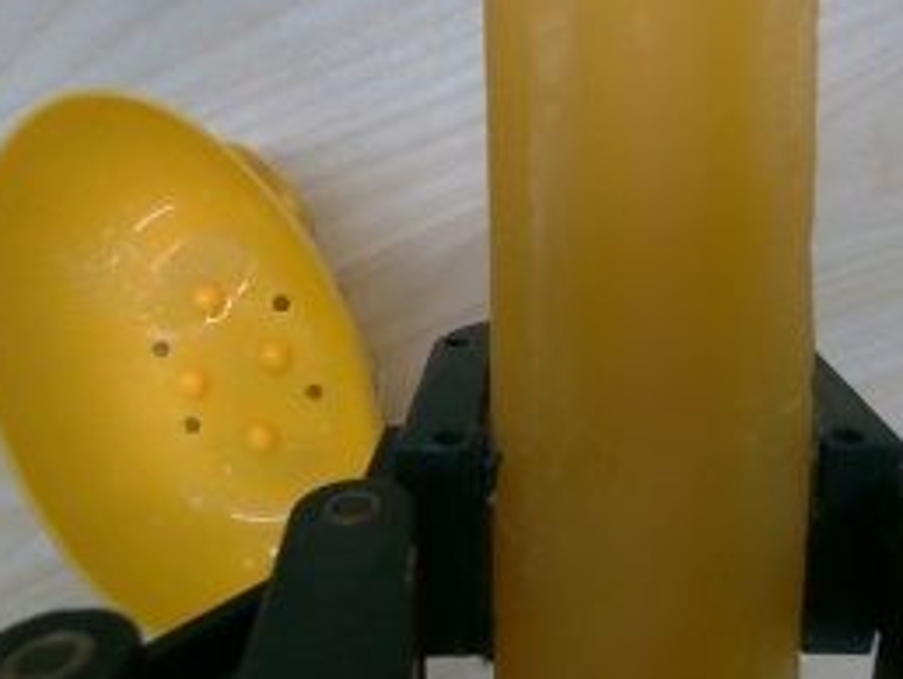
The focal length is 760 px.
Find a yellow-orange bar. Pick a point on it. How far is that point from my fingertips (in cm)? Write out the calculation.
Where the fingertips would meet: pixel (618, 379), depth ≈ 11.4 cm
Yellow-orange bar: pixel (649, 1), depth ≈ 6.5 cm
Forward = object depth − fingertip depth = 6.5 − 11.4 = -4.9 cm
Right of the fingertips ≈ -0.1 cm
Down from the fingertips ≈ -3.5 cm
Straight-line distance = √(forward² + right² + down²) = √((-4.9)² + (-0.1)² + (-3.5)²) = 6.0 cm
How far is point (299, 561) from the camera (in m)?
0.064
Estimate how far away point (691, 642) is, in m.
0.073
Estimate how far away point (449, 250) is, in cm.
20.9
